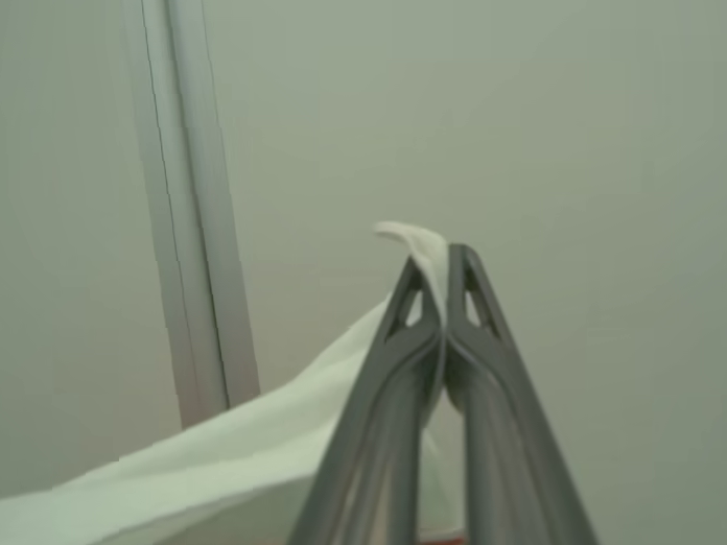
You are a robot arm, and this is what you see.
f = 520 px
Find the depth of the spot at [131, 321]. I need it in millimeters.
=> ~498 millimeters
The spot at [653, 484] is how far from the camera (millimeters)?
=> ~415 millimeters
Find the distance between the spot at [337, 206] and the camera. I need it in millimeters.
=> ~464 millimeters
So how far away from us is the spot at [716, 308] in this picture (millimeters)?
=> ~397 millimeters
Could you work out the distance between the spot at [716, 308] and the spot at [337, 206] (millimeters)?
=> ~342 millimeters
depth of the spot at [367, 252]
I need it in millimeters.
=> ~459 millimeters
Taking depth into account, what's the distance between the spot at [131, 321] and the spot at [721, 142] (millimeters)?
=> ~543 millimeters
